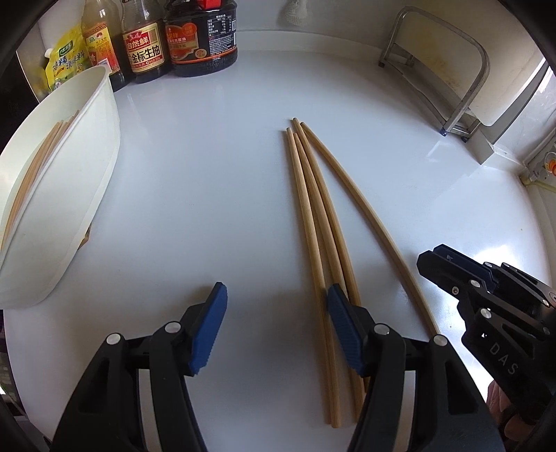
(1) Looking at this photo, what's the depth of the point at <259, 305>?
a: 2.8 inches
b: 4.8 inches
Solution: b
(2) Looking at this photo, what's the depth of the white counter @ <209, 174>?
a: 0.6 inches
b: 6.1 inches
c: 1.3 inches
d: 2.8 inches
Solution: b
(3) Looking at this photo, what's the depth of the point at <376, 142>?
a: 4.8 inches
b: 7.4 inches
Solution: b
